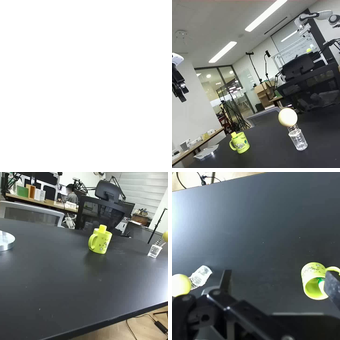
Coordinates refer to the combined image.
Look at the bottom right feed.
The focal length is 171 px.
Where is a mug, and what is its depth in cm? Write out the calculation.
Pixel: (312, 271)
Opposite edges: (315, 299), (323, 265)
Span in pixels = sqrt((323 - 315)**2 + (299 - 265)**2) = 35 px
Real span ~ 11.4 cm
Depth = focal length * real span / span in pixels = 171 * 11.4 / 35 = 55.7 cm
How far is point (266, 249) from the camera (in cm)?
60.1
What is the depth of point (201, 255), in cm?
66.1
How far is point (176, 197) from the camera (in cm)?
58.7
